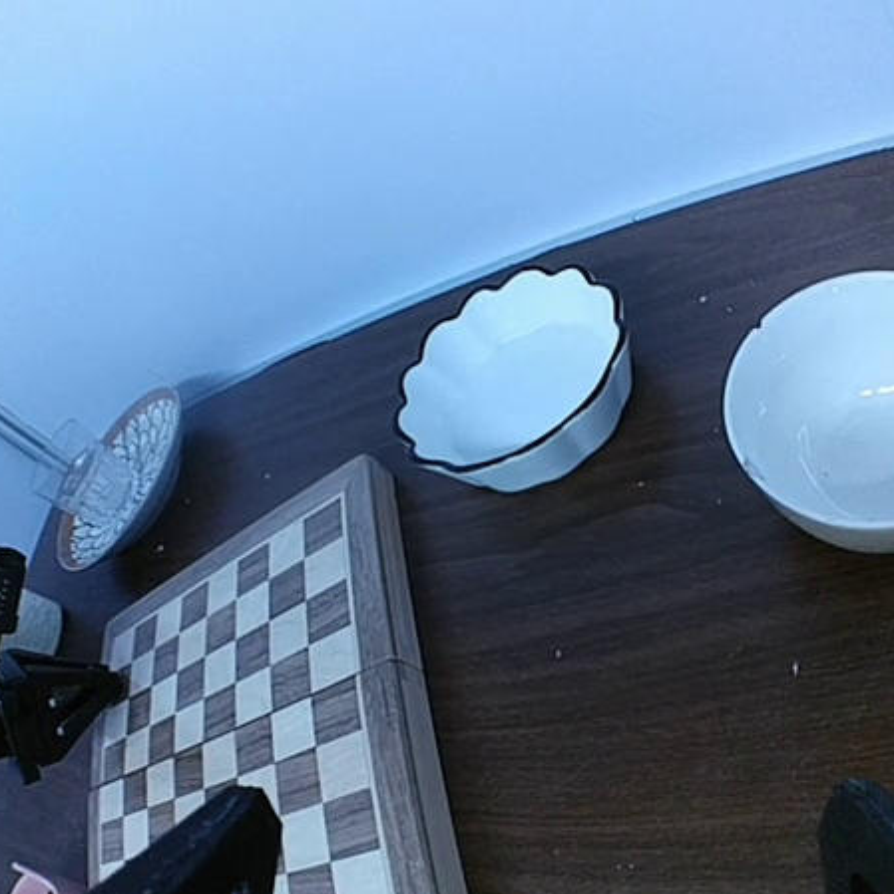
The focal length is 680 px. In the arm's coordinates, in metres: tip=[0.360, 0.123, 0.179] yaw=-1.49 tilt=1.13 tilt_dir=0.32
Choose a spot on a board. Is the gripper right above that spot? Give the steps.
Board: pixel (271, 662)
Going straight down, the gripper lands at: (761, 867)
Error right in the image ≈ -0.240 m
Error up in the image ≈ 0.117 m
Image right, in the arm's axes = (cos(yaw), sin(yaw)) = (cos(-1.49), sin(-1.49)) = (0.081, -0.997)
Image up, in the arm's axes = (-sin(yaw), cos(yaw)) = (0.997, 0.081)
Move = error right · image right + error up · image up = -0.240 · (0.081, -0.997) + 0.117 · (0.997, 0.081) = (0.097, 0.249) m
Target = tip + move = (0.360, 0.123) + (0.097, 0.249) = (0.457, 0.372) m
Length of the move = √(0.097² + 0.249²) = 0.267 m
Lined up (within 0.02 m)? 0.267 ≥ 0.02, so no
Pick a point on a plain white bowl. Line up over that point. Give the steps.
Plain white bowl: pixel (877, 393)
Going straight down, the gripper lands at: (761, 867)
Error right in the image ≈ 0.088 m
Error up in the image ≈ 0.172 m
Image right, in the arm's axes = (cos(yaw), sin(yaw)) = (cos(-1.49), sin(-1.49)) = (0.081, -0.997)
Image up, in the arm's axes = (-sin(yaw), cos(yaw)) = (0.997, 0.081)
Move = error right · image right + error up · image up = 0.088 · (0.081, -0.997) + 0.172 · (0.997, 0.081) = (0.179, -0.074) m
Target = tip + move = (0.360, 0.123) + (0.179, -0.074) = (0.539, 0.049) m
Length of the move = √(0.179² + (-0.074)²) = 0.194 m
Lined up already (within 0.02 m)? 0.194 ≥ 0.02, so no
